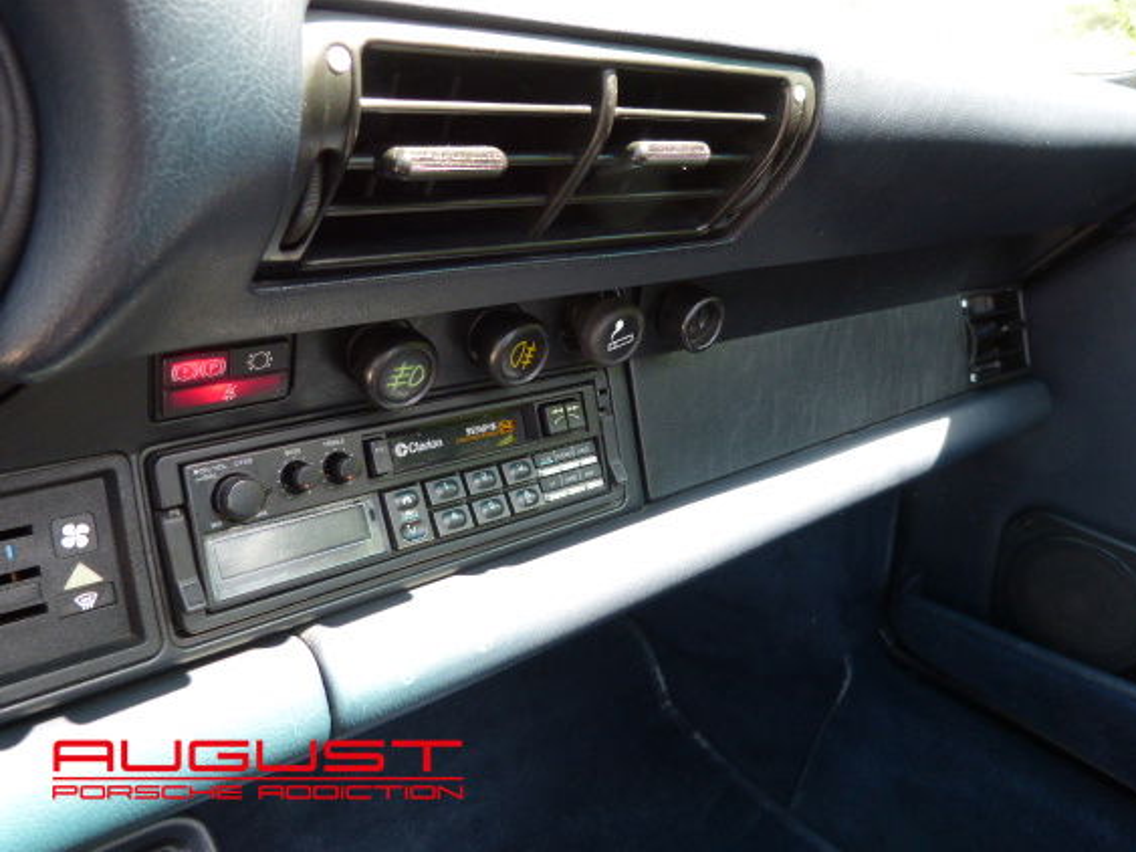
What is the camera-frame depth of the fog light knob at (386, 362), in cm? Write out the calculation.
Opposite edges: (347, 366), (436, 366)
Physical size across the line of sight ≈ 3.2 cm
Apparent size = 436 - 347 = 89 px
Focal length ≈ 970 px
Depth = focal length · physical size / apparent size = 970 · 3.2 / 89 = 34.9 cm
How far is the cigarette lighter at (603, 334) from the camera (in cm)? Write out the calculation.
Opposite edges: (571, 328), (644, 328)
Physical size across the line of sight ≈ 3.0 cm
Apparent size = 644 - 571 = 73 px
Depth = focal length · physical size / apparent size = 970 · 3.0 / 73 = 39.9 cm
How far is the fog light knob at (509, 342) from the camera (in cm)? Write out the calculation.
Opposite edges: (470, 347), (550, 347)
Physical size across the line of sight ≈ 3.1 cm
Apparent size = 550 - 470 = 80 px
Depth = focal length · physical size / apparent size = 970 · 3.1 / 80 = 37.6 cm
